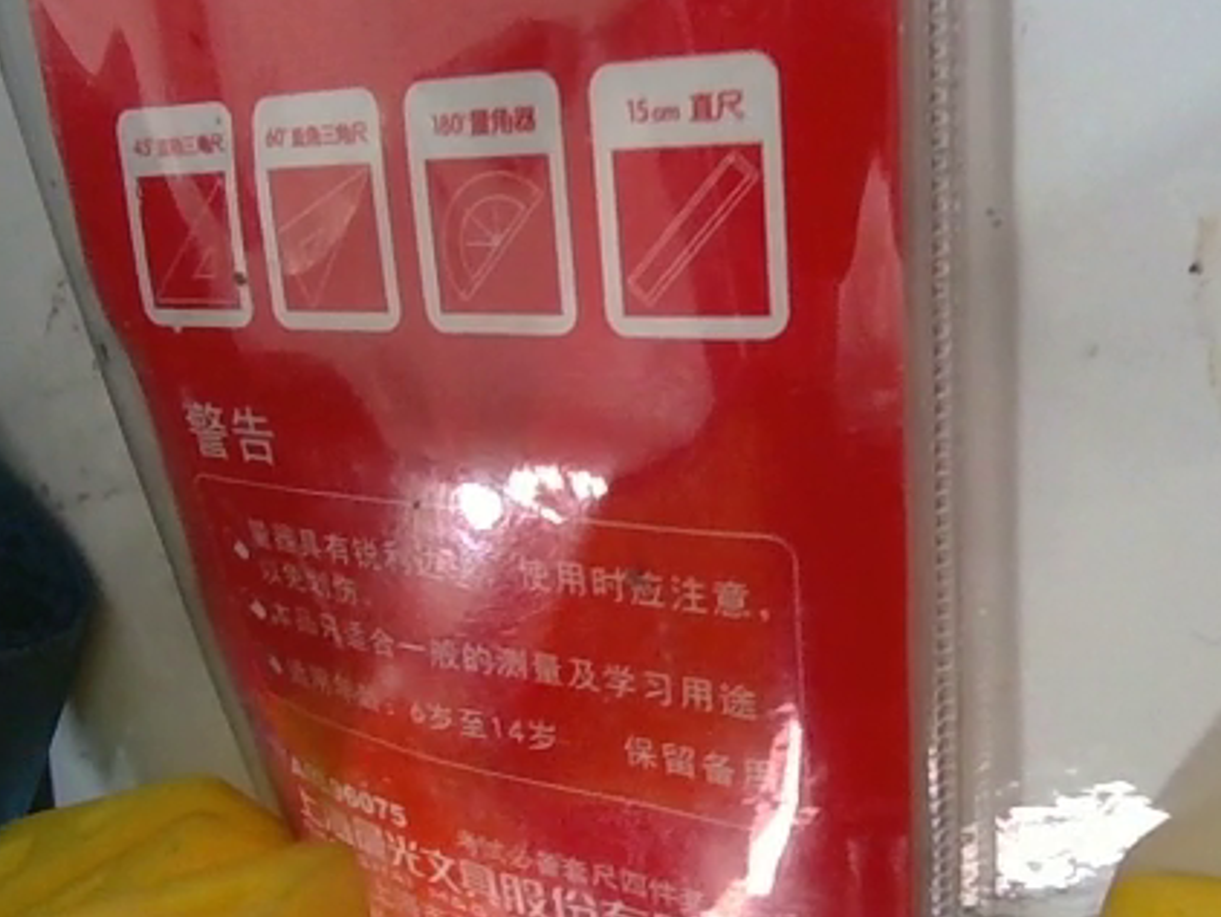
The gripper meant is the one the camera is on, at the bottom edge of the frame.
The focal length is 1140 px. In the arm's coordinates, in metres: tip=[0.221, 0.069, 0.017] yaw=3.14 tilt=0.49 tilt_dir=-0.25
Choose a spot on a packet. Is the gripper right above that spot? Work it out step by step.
Packet: at (539, 345)
Where the gripper would land: (753, 901)
Gap right in the image ≈ -0.017 m
Gap up in the image ≈ 0.046 m
Image right, in the arm's axes = (cos(yaw), sin(yaw)) = (cos(3.14), sin(3.14)) = (-1.000, 0.002)
Image up, in the arm's axes = (-sin(yaw), cos(yaw)) = (-0.002, -1.000)
Move = gap right × image right + gap up × image up = -0.017 × (-1.000, 0.002) + 0.046 × (-0.002, -1.000) = (0.017, -0.046) m
New position = tip + move = (0.221, 0.069) + (0.017, -0.046) = (0.238, 0.023) m
Length of the move = √(0.017² + (-0.046)²) = 0.049 m
Lined up (within 0.02 m)? 0.049 ≥ 0.02, so no
